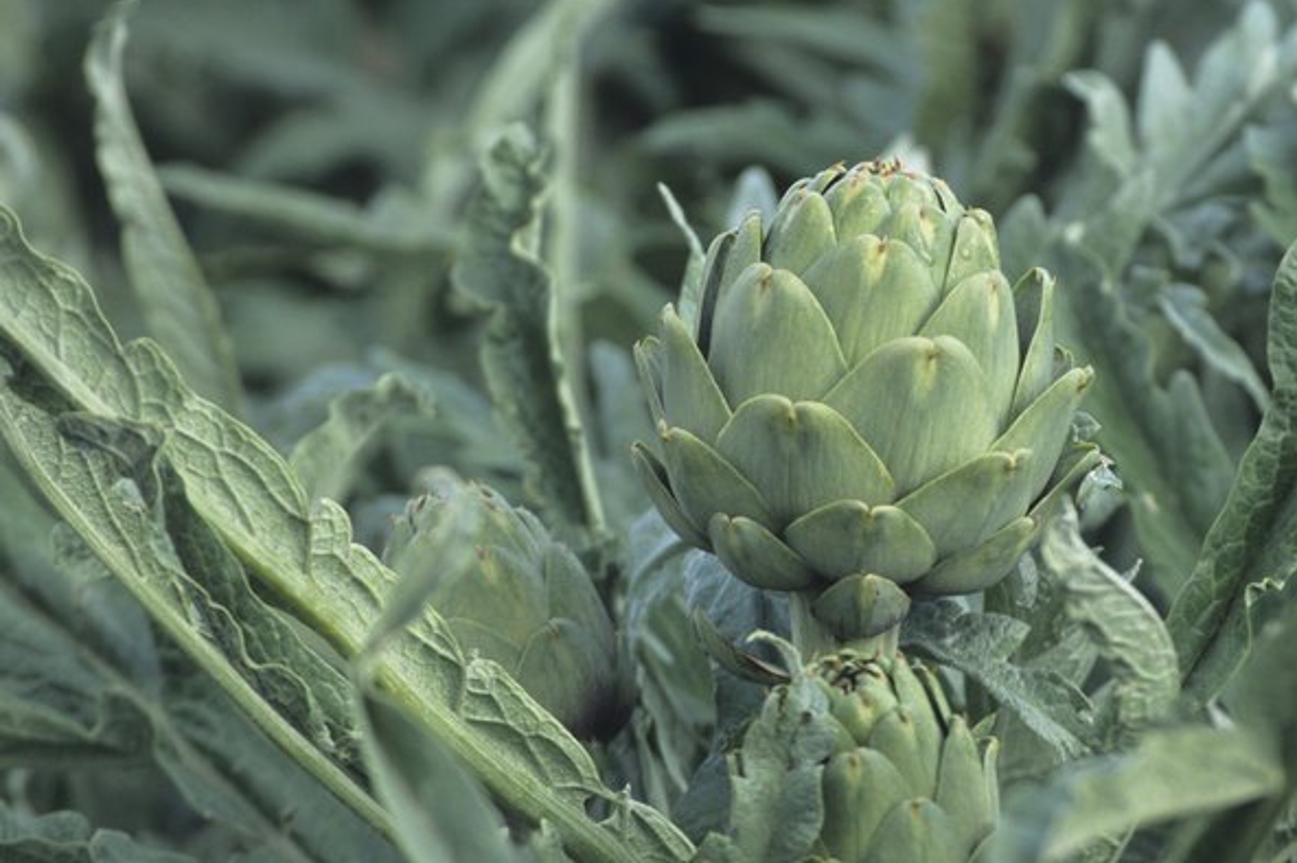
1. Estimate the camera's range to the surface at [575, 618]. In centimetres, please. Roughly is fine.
77 cm, roughly.
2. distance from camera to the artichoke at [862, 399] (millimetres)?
Around 709 mm.
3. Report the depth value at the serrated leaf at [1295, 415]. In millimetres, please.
750 mm, roughly.
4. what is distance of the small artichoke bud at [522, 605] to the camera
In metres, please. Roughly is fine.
Roughly 0.77 m.
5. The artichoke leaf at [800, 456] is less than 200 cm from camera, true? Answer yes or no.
yes
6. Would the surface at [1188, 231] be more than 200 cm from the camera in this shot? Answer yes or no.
no
